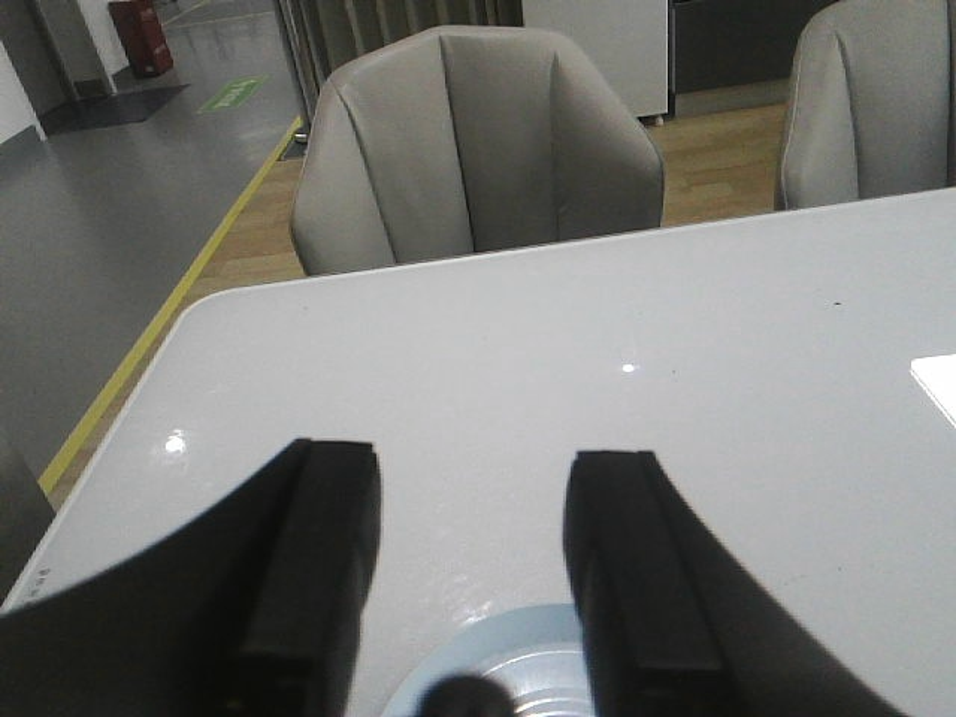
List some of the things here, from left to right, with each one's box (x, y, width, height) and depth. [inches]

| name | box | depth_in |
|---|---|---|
| gray upholstered chair | [0, 427, 54, 175] | 26.3 |
| gray upholstered chair | [293, 25, 370, 248] | 40.7 |
| round glass plate | [384, 605, 211, 112] | 15.6 |
| gray upholstered chair | [777, 0, 176, 209] | 35.0 |

